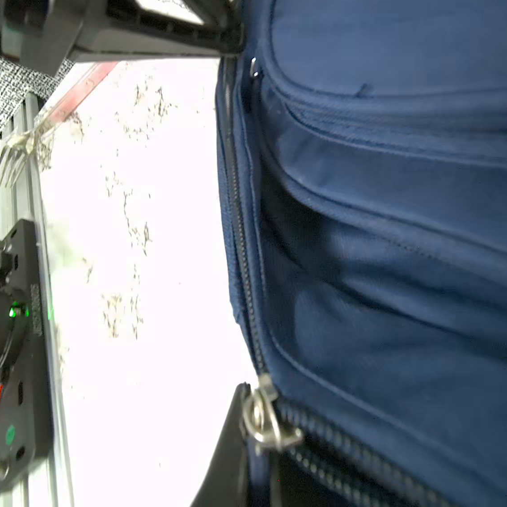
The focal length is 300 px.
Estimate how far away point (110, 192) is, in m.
0.24
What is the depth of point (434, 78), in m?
0.09
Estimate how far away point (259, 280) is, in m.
0.10
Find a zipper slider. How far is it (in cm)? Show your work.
Location: (274, 437)
Edge pixels: (250, 393), (284, 450)
Span in pixels = √((284 − 250)² + (450 − 393)²) = 66 px
Actual span ≈ 1.7 cm
Distance = focal length × actual span / span in pixels = 300 × 1.7 / 66 = 7.7 cm
